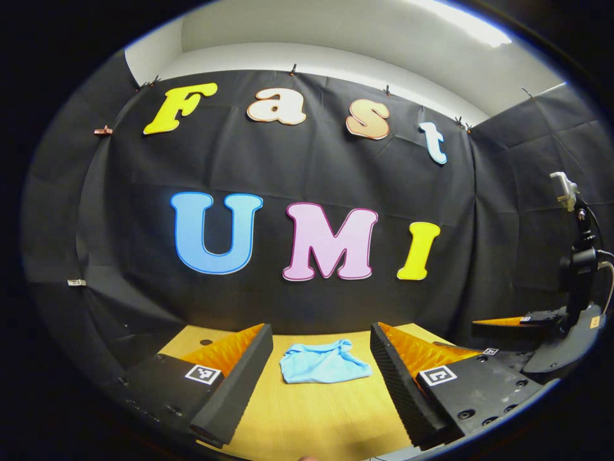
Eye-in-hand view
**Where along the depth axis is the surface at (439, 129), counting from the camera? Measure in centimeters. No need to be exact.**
around 87 cm

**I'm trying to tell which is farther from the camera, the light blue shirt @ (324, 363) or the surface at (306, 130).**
the surface at (306, 130)

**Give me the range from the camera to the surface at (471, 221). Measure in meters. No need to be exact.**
around 0.84 m

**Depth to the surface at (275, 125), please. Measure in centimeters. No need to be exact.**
around 75 cm

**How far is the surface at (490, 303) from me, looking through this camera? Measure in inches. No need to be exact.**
around 25 in

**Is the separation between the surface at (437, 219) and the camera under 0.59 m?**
no

